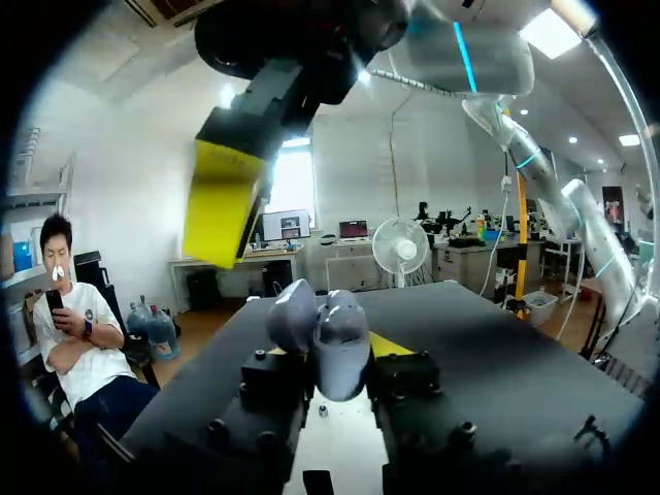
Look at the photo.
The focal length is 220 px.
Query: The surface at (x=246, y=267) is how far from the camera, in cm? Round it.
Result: 277 cm
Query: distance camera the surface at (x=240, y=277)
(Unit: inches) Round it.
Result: 110 in
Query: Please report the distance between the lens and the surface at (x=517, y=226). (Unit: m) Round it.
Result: 2.37 m
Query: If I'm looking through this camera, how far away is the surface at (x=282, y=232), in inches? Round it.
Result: 99 in
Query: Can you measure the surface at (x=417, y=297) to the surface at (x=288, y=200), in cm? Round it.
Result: 261 cm
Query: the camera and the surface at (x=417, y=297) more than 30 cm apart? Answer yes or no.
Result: yes
